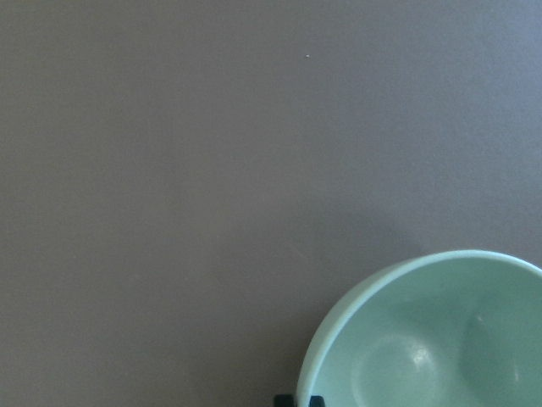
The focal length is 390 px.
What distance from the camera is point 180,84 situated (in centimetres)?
19.3

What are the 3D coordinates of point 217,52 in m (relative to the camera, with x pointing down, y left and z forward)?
(-0.076, 0.027, 0.196)

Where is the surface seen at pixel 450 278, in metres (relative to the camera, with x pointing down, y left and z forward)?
(0.033, -0.080, 0.176)

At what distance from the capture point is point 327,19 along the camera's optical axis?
205 mm

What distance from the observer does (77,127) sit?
186 millimetres

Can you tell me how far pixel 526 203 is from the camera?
218 mm

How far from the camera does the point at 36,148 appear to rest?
183 millimetres

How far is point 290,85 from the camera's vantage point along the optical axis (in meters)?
0.201

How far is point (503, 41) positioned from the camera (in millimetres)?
219

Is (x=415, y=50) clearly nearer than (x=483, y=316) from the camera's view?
No

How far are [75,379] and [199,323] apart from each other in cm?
6.1

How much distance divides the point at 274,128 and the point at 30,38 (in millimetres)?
122

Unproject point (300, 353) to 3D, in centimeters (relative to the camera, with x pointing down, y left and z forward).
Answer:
(7.4, -1.4, 19.8)

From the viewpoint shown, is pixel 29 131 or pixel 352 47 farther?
pixel 352 47

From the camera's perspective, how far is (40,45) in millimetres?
185

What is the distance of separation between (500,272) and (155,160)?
6.44 inches

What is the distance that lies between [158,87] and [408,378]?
191 mm

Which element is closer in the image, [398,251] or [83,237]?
[83,237]

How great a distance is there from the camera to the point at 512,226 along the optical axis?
0.216 metres

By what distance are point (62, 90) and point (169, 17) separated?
0.205 feet

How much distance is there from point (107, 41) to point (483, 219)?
0.214 m
